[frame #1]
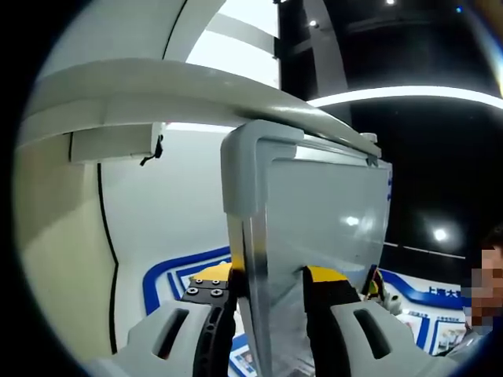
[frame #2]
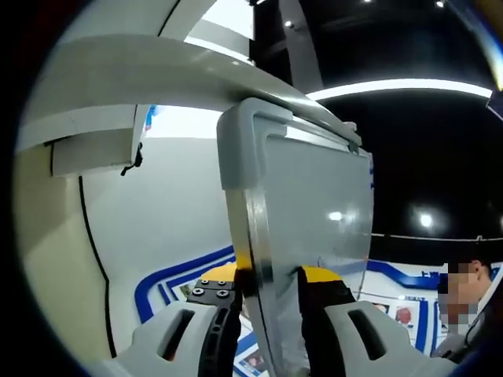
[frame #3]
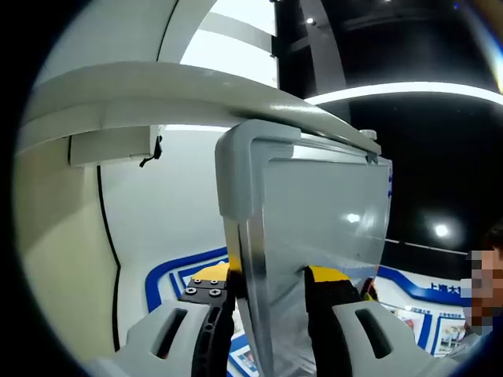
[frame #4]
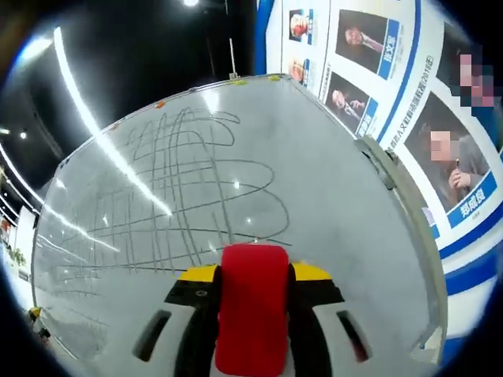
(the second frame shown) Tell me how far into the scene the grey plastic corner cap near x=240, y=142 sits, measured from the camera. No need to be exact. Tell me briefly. Looks like 82 mm.
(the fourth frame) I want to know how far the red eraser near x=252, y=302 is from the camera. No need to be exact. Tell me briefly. Looks like 86 mm.
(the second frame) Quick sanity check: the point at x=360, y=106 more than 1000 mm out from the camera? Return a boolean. true
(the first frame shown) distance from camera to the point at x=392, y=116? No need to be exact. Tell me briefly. Roughly 1292 mm from the viewpoint.
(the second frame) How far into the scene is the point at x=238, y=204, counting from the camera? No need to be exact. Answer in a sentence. That's 84 mm.
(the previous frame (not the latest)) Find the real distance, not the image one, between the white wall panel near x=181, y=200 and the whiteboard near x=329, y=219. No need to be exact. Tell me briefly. Roughly 1351 mm in a straight line.
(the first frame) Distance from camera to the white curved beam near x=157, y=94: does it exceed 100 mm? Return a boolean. false
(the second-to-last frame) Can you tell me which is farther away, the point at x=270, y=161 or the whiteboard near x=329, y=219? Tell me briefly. Probably the whiteboard near x=329, y=219.
